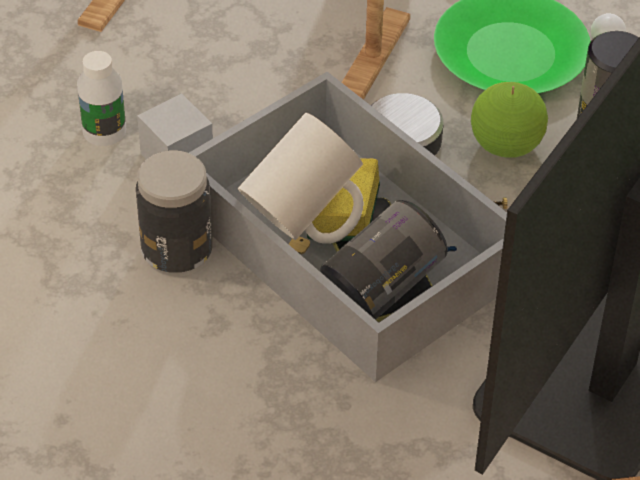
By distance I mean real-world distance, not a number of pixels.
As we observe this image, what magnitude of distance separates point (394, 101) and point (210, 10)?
281 mm

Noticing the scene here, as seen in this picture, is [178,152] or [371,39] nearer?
[178,152]

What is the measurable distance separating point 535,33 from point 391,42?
0.551 ft

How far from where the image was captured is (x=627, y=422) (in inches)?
68.34

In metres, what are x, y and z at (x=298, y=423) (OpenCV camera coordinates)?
(-0.020, 0.173, 1.743)

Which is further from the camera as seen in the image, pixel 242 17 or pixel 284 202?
pixel 242 17

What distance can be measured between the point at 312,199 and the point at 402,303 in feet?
0.456

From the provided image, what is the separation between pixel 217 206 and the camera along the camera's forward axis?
6.090 ft

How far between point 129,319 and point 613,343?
477mm

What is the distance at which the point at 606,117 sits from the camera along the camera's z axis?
139.7cm

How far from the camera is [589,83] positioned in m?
1.934

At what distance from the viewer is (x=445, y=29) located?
6.871 ft

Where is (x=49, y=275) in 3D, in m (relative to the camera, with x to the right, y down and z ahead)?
(-0.273, 0.036, 1.863)

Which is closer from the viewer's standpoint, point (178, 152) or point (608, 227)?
point (608, 227)

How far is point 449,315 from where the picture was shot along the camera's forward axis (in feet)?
5.910

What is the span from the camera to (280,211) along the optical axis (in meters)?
1.789

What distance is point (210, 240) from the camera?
1864mm
